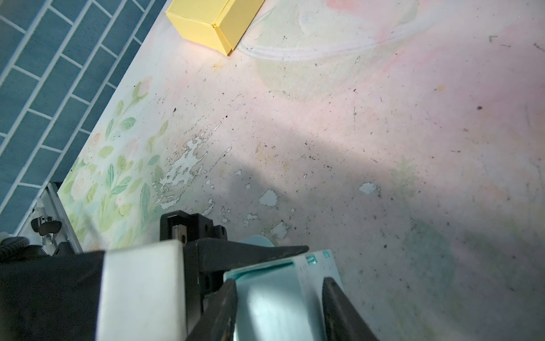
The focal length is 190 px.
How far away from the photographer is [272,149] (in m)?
0.23

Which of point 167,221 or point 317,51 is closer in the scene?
point 167,221

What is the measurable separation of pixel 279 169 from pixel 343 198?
75 millimetres

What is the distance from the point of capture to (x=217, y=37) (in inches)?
11.11

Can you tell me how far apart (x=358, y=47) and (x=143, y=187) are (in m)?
0.36

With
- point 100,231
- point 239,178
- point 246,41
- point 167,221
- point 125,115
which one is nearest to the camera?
point 167,221

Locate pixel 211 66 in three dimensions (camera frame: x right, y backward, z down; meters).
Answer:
(-0.109, -0.319, -0.174)

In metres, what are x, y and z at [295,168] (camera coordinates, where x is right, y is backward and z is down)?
(0.020, -0.212, -0.010)

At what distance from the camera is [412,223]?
0.16m

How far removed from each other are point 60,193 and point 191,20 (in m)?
0.46

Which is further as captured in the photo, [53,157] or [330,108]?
[53,157]

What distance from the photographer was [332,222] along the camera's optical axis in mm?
183

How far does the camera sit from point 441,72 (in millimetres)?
178

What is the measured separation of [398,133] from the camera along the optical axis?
0.18 meters

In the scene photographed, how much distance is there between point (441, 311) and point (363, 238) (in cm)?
6.6

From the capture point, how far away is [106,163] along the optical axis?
380 mm

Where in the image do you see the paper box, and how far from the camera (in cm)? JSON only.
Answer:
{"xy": [277, 304], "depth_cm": 8.4}

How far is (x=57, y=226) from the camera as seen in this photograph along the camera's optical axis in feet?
1.25
